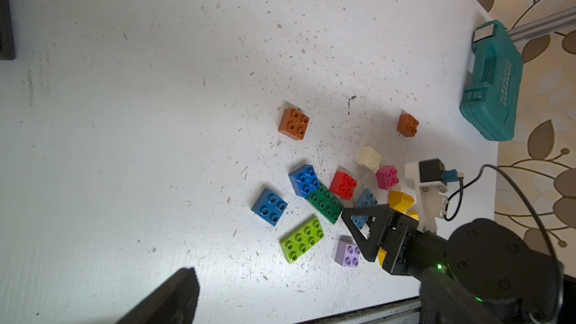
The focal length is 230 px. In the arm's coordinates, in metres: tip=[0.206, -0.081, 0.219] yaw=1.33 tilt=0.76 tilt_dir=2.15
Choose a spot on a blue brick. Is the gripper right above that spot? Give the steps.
Blue brick: at (270, 206)
Where the gripper would land: (211, 206)
Offset right in the picture ≈ 0.065 m
Offset up in the picture ≈ -0.005 m
Picture right, in the arm's axes = (cos(yaw), sin(yaw)) = (cos(1.33), sin(1.33)) = (0.238, 0.971)
Picture up, in the arm's axes = (-sin(yaw), cos(yaw)) = (-0.971, 0.238)
Move = offset right · picture right + offset up · picture up = 0.065 · (0.238, 0.971) + (-0.005) · (-0.971, 0.238) = (0.020, 0.062) m
New position = tip + move = (0.206, -0.081) + (0.020, 0.062) = (0.226, -0.019) m
Distance to move = √(0.020² + 0.062²) = 0.065 m
Lined up (within 0.02 m)? 0.065 ≥ 0.02, so no
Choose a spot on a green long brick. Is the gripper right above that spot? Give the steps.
Green long brick: at (307, 235)
Where the gripper would land: (211, 206)
Offset right in the picture ≈ 0.125 m
Offset up in the picture ≈ -0.049 m
Picture right, in the arm's axes = (cos(yaw), sin(yaw)) = (cos(1.33), sin(1.33)) = (0.238, 0.971)
Picture up, in the arm's axes = (-sin(yaw), cos(yaw)) = (-0.971, 0.238)
Move = offset right · picture right + offset up · picture up = 0.125 · (0.238, 0.971) + (-0.049) · (-0.971, 0.238) = (0.077, 0.110) m
New position = tip + move = (0.206, -0.081) + (0.077, 0.110) = (0.283, 0.029) m
Distance to move = √(0.077² + 0.110²) = 0.134 m
Lined up (within 0.02 m)? 0.134 ≥ 0.02, so no
